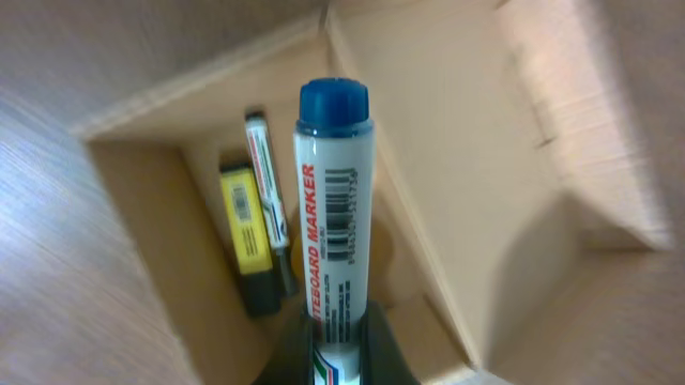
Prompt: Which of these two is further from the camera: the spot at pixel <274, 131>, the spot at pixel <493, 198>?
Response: The spot at pixel <274, 131>

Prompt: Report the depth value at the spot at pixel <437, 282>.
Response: 175 millimeters

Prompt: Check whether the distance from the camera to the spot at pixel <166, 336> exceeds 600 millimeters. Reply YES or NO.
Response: NO

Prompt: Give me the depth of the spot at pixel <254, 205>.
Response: 255 millimeters

